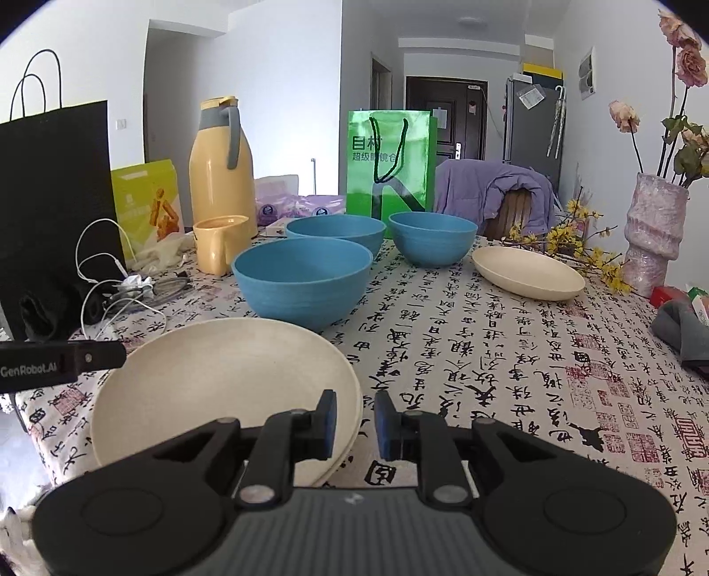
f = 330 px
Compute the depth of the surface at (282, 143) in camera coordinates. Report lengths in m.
Its depth is about 2.792 m.
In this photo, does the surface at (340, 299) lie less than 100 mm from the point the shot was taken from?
No.
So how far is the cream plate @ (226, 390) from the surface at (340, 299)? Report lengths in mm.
136 mm
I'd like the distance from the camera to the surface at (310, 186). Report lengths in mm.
About 2923 mm.
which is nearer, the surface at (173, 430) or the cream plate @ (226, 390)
The surface at (173, 430) is closer to the camera.
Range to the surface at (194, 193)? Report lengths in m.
Approximately 0.599 m.
